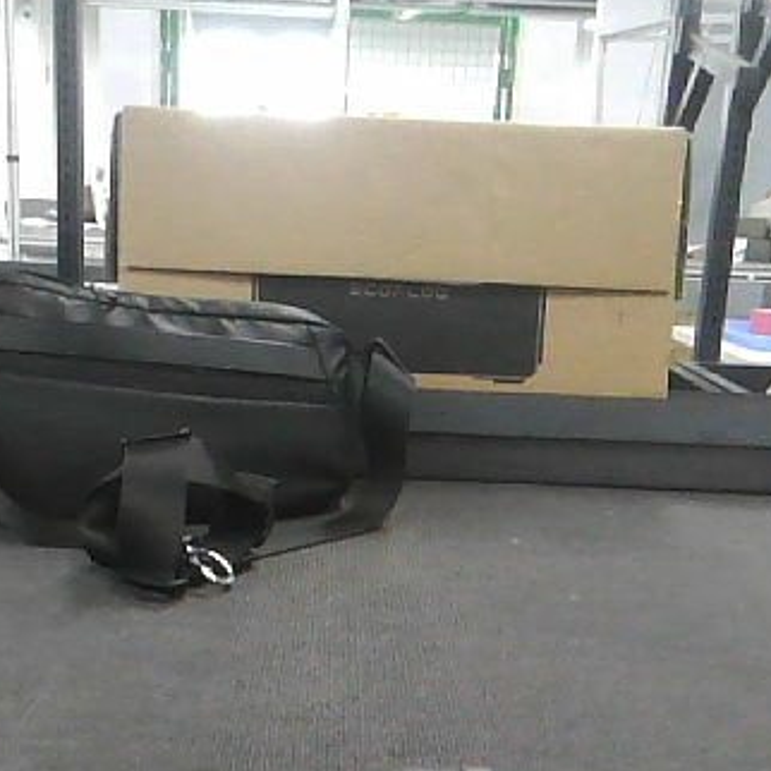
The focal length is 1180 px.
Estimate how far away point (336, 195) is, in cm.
92.8
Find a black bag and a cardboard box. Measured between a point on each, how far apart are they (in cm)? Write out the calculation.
Black bag: pixel (278, 415), depth ~ 82.1 cm
Cardboard box: pixel (506, 252), depth ~ 93.5 cm
Difference across the image ~ 22.4 cm
Depth difference = 93.5 - 82.1 = 11.4 cm
Distance = sqrt(difference across the image**2 + depth difference**2) = sqrt(22.4**2 + 11.4**2) = 25.1 cm
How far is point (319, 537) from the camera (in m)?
0.791
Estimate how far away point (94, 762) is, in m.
0.485
